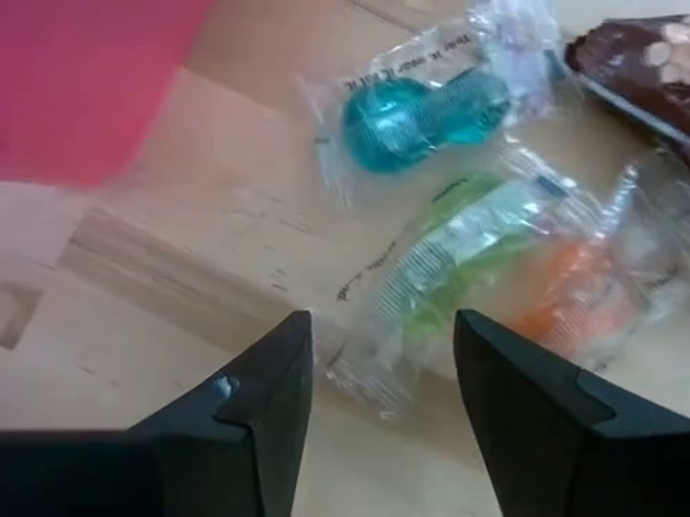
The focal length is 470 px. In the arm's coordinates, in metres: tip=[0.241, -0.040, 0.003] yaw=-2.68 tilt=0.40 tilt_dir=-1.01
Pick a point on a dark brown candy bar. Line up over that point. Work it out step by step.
Dark brown candy bar: pixel (684, 72)
Spot straight below the gripper: (393, 331)
Gap right in the image ≈ 0.068 m
Gap up in the image ≈ 0.062 m
Image right, in the arm's axes = (cos(yaw), sin(yaw)) = (cos(-2.68), sin(-2.68)) = (-0.895, -0.445)
Image up, in the arm's axes = (-sin(yaw), cos(yaw)) = (0.445, -0.895)
Move = gap right · image right + gap up · image up = 0.068 · (-0.895, -0.445) + 0.062 · (0.445, -0.895) = (-0.033, -0.086) m
Goal = tip + move = (0.241, -0.040) + (-0.033, -0.086) = (0.208, -0.126) m
Distance to move = √((-0.033)² + (-0.086)²) = 0.092 m
Lined up before moving (within 0.02 m)? 0.092 ≥ 0.02, so no
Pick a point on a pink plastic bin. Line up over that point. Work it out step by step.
Pink plastic bin: pixel (32, 78)
Spot straight below the gripper: (393, 331)
Gap right in the image ≈ -0.101 m
Gap up in the image ≈ 0.069 m
Image right, in the arm's axes = (cos(yaw), sin(yaw)) = (cos(-2.68), sin(-2.68)) = (-0.895, -0.445)
Image up, in the arm's axes = (-sin(yaw), cos(yaw)) = (0.445, -0.895)
Move = gap right · image right + gap up · image up = -0.101 · (-0.895, -0.445) + 0.069 · (0.445, -0.895) = (0.121, -0.017) m
Goal = tip + move = (0.241, -0.040) + (0.121, -0.017) = (0.362, -0.057) m
Distance to move = √(0.121² + (-0.017)²) = 0.122 m
Lined up before moving (within 0.02 m)? 0.122 ≥ 0.02, so no
